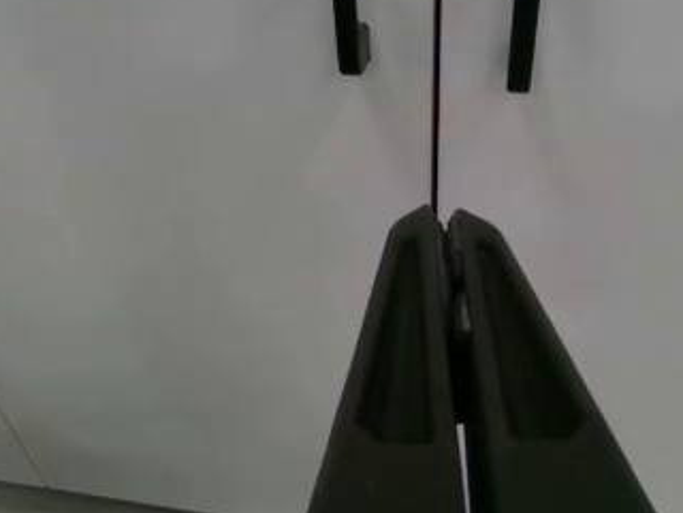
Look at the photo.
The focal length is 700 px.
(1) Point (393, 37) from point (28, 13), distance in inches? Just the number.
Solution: 7.4
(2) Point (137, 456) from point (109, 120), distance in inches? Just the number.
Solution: 13.4
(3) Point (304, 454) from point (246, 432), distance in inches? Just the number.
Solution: 1.9
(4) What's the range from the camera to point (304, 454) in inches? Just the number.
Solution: 21.7
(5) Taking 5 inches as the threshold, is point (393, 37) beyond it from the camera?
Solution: yes
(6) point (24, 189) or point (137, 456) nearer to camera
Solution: point (24, 189)
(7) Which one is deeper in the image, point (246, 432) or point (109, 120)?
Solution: point (246, 432)
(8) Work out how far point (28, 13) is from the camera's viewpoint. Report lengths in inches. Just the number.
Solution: 14.1
